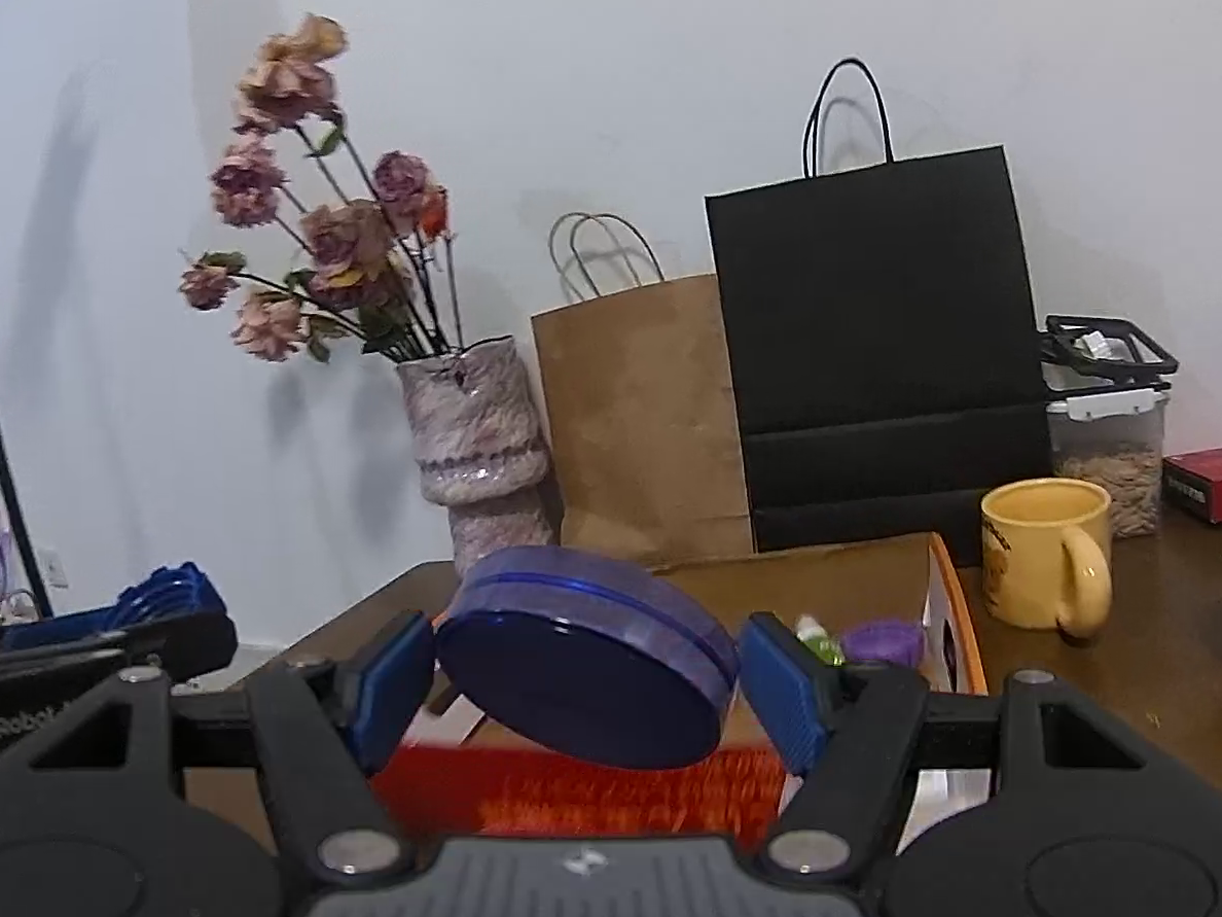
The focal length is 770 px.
<question>If you counted objects on each side of the photo's vertical midline, which side's count, left or right, would include the cereal container near (1107, 446)?</question>
<answer>right</answer>
<question>If a vertical line is drawn on the image halfway between the purple round lid and the yellow mug, is the purple round lid to its right or left?</question>
<answer>left</answer>
<question>Someone sees this photo reflected in a mirror. Which half, right or left, should they look at to find the yellow mug?</question>
<answer>left</answer>
